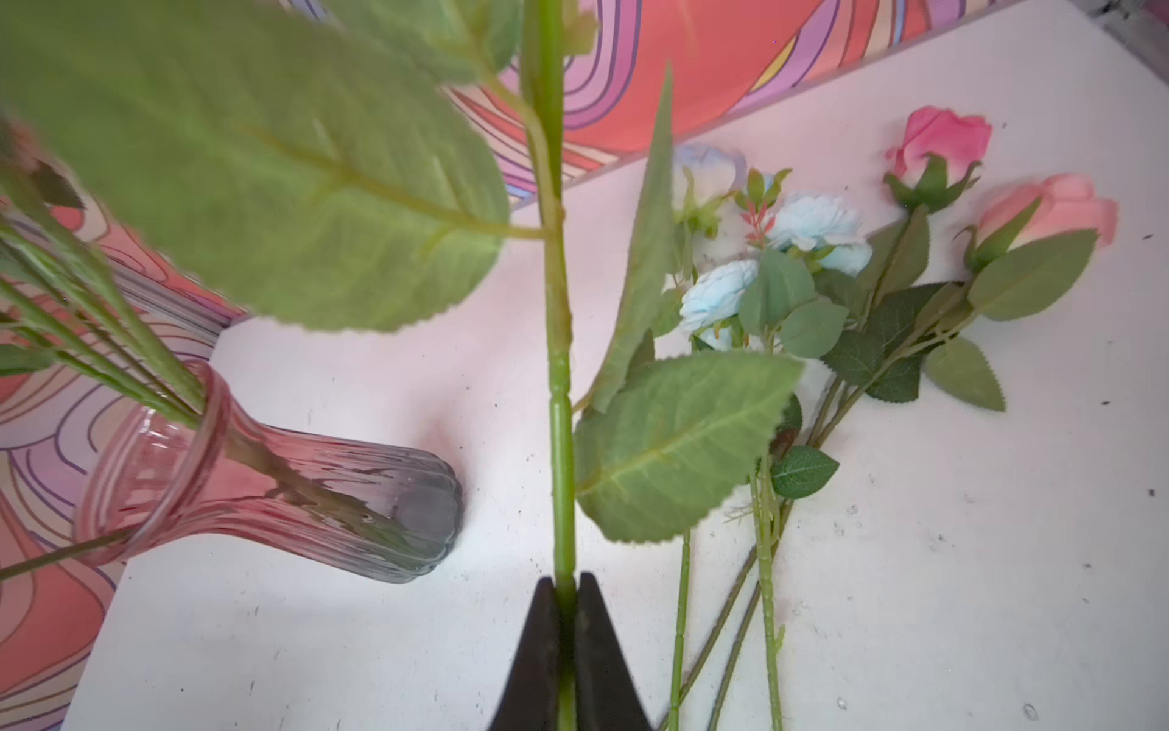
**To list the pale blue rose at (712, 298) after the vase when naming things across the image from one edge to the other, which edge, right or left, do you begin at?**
Left

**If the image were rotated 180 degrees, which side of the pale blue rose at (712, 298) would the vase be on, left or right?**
Right

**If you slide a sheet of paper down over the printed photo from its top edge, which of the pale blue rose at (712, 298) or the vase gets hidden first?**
The pale blue rose

